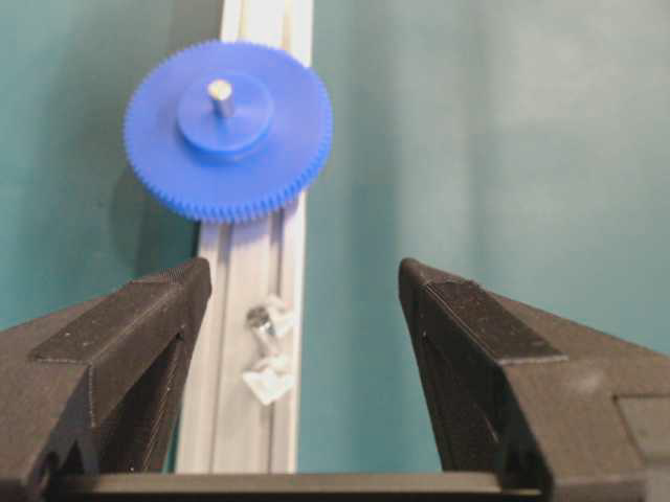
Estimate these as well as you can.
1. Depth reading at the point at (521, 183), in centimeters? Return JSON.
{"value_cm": 42.3}
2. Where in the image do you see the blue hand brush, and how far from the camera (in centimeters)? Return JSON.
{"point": null, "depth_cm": null}
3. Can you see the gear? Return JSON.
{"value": true}
